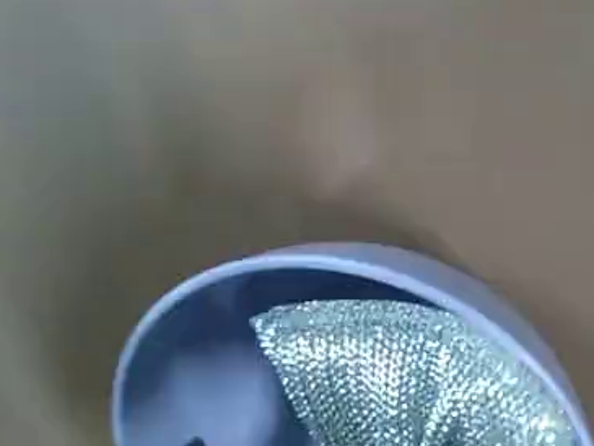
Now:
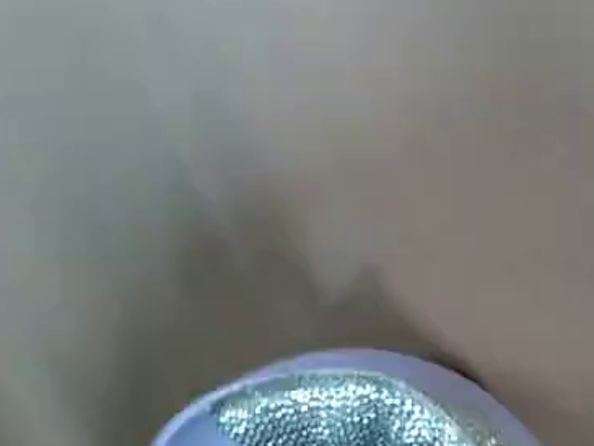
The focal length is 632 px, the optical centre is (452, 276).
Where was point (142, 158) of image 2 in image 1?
[117, 1]
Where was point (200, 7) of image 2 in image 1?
out of view
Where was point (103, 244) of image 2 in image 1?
[65, 105]
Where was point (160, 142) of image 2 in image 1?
out of view
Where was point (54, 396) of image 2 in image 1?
out of view
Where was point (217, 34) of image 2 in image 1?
out of view
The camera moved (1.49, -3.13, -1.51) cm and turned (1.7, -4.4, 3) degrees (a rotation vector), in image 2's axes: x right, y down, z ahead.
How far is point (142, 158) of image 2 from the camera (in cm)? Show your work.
In image 1: (117, 1)
Lens distortion: small
Corrected for the turn = (117, 1) rotated by (-1.7, 4.4, -3) degrees = (168, 48)
Disparity in y = 48 - 158 = -110 px
Pixels from centre = 48 - 276 = -228 px
Depth = (focal length · move down - pixels from centre · move ahead) / disparity = (632 · (-3.13) - (-228) · (-1.51)) / (-110) = (-1978.16 - 344.28) / (-110) = -2322.44 / (-110) = 21.1 cm
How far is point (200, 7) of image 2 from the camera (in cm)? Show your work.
In image 1: out of view, so can't triangulate
Depth by eye ≈ 18.3 cm
